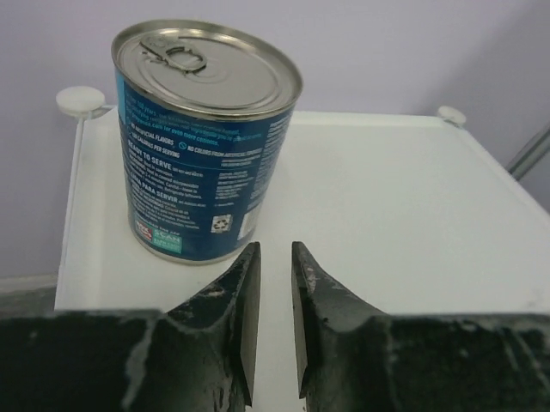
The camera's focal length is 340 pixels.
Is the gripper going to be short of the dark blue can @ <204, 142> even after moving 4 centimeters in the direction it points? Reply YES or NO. NO
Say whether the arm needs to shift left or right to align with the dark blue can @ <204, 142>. left
